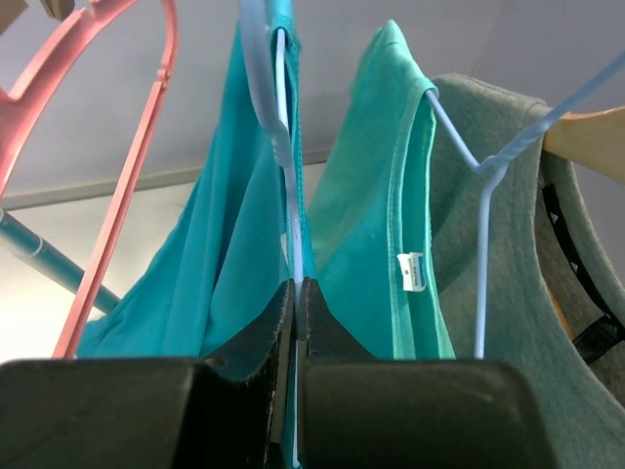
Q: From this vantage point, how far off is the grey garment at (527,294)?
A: 24.6 cm
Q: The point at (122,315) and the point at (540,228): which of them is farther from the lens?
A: The point at (122,315)
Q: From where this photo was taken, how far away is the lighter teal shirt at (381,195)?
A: 27.7 cm
